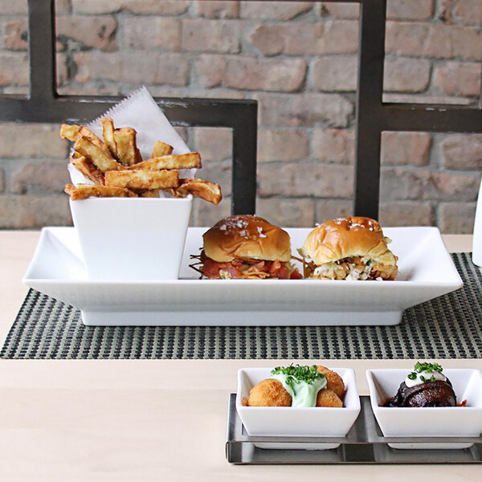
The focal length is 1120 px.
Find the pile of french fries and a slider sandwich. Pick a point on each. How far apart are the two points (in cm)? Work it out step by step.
Pile of french fries: pixel (131, 168), depth ≈ 90.1 cm
Slider sandwich: pixel (246, 251), depth ≈ 92.3 cm
Difference in the image plane ≈ 11.4 cm
Depth difference = 92.3 - 90.1 = 2.2 cm
Straight-line distance = √(difference in the image plane² + depth difference²) = √(11.4² + 2.2²) = 11.6 cm
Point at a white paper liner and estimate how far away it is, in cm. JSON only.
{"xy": [145, 128], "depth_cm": 98.0}
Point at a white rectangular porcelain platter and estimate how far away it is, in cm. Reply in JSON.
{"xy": [245, 294], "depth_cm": 88.9}
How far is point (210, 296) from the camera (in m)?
0.89
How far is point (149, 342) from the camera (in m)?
0.88
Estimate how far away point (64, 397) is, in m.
0.79
